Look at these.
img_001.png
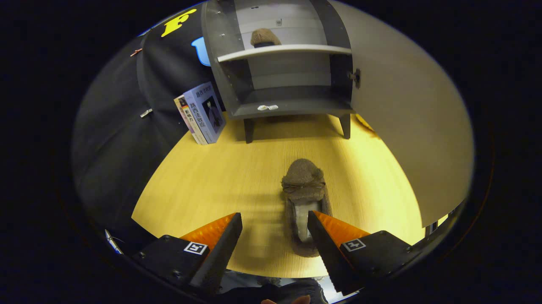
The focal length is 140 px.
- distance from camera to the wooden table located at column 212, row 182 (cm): 36.1
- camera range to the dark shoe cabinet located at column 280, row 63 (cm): 44.0
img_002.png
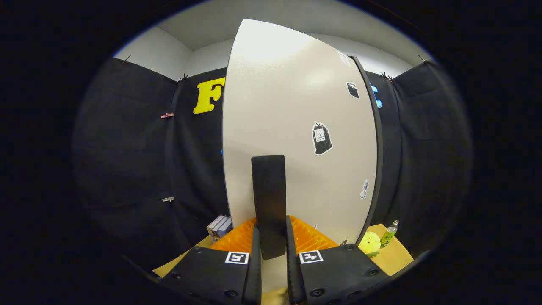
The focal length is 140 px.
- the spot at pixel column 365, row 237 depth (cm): 48.2
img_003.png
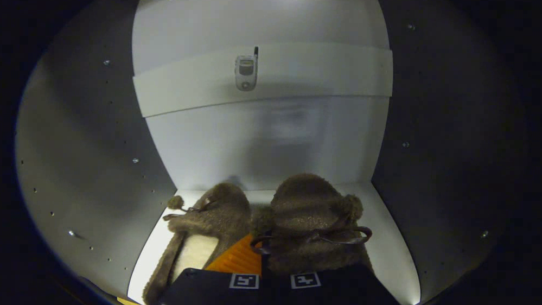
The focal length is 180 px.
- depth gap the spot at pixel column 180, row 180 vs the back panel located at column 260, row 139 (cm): 6.3
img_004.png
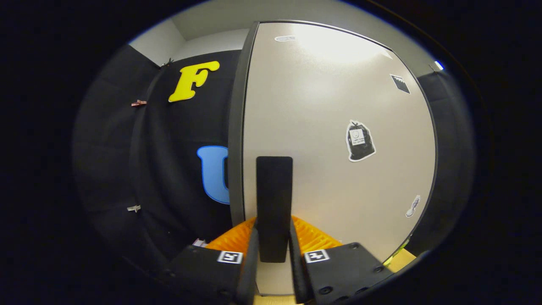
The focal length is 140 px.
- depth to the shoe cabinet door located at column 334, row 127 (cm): 13.6
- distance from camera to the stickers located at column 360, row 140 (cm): 13.6
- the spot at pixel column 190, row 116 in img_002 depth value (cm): 83.0
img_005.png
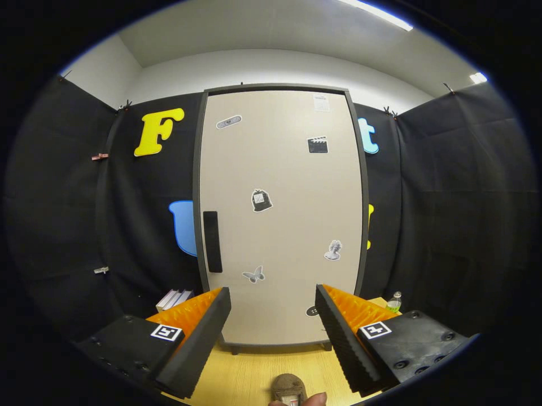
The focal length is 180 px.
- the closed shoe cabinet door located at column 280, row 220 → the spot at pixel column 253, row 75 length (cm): 115.1
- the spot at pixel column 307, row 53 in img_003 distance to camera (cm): 15.8
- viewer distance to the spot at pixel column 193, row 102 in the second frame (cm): 82.9
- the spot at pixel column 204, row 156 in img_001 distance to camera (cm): 46.0
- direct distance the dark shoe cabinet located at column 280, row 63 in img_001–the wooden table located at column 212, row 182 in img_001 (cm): 56.1
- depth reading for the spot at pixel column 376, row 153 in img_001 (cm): 32.9
